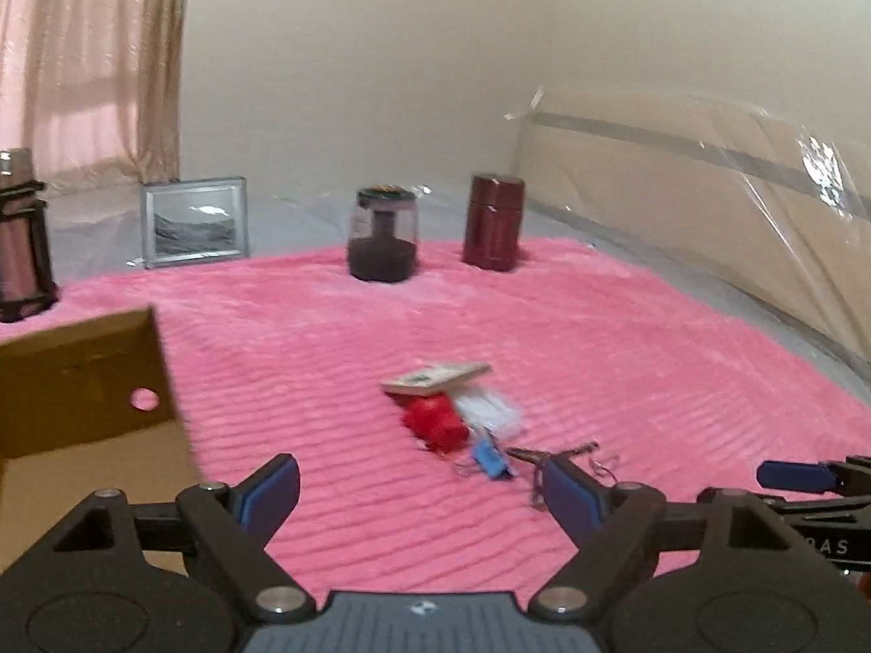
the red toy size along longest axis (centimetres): 6.3
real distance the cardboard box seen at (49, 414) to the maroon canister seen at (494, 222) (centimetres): 80.1
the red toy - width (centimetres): 4.3
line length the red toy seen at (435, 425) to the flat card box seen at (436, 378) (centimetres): 5.3
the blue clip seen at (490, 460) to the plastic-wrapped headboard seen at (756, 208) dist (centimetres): 104.1
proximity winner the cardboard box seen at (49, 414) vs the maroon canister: cardboard box
